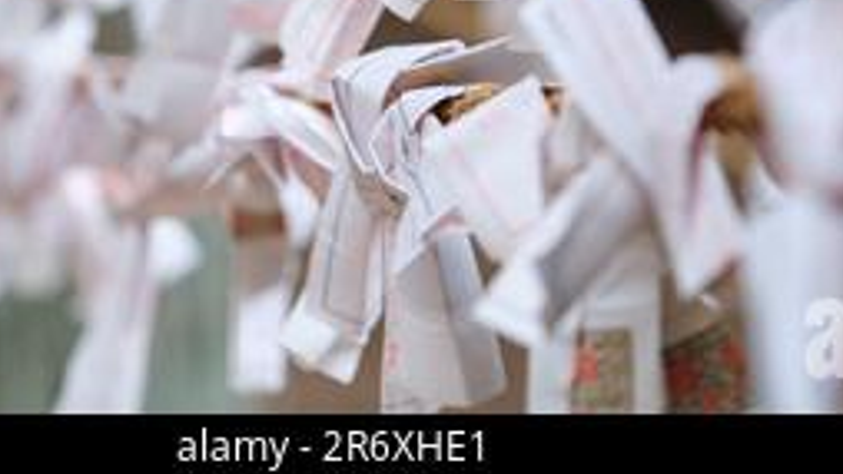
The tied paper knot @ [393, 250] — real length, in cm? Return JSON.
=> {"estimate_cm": 8.1}
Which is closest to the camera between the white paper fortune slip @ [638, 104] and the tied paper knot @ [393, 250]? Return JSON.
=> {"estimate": "white paper fortune slip"}
